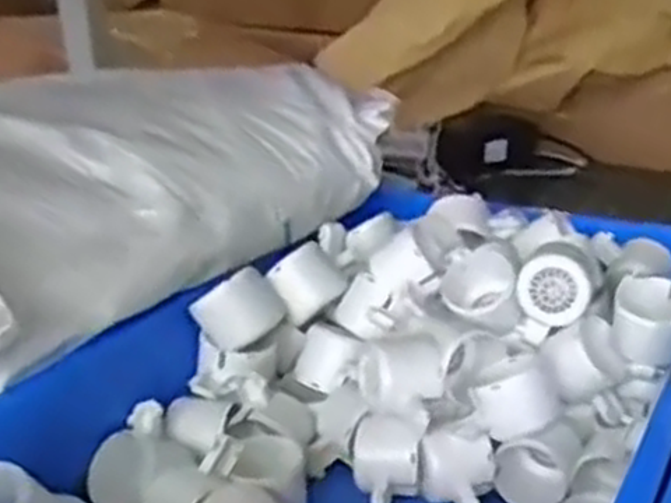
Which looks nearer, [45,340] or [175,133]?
[45,340]

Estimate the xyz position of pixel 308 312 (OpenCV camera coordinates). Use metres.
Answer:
(-0.020, 0.049, 0.823)

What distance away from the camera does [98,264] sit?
2.430ft

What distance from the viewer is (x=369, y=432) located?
2.388ft

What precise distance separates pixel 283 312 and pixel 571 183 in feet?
2.26

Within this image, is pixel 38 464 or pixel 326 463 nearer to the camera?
pixel 38 464

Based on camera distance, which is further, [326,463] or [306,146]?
[306,146]

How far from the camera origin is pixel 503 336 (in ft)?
2.58

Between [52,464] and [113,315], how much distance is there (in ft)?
0.35

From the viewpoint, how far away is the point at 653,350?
2.405ft

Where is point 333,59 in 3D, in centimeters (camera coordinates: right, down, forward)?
(0.2, -25.9, 142.7)

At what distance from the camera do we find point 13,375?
68.6 cm

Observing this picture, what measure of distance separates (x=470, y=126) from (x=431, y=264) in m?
0.72

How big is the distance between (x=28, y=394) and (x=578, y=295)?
0.38 meters

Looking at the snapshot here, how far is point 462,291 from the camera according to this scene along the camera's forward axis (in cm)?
82.5

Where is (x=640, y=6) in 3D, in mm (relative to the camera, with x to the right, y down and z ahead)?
(471, -381, 1548)

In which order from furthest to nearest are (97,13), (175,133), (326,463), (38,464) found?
(97,13)
(175,133)
(326,463)
(38,464)

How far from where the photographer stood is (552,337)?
0.77 meters

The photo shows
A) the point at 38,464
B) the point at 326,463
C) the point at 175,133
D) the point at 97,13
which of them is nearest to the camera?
the point at 38,464

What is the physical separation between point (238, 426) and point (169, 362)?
0.225ft

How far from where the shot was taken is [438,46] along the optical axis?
1.39 metres

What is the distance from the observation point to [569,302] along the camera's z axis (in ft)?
2.48

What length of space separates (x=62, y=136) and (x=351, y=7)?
3.545ft
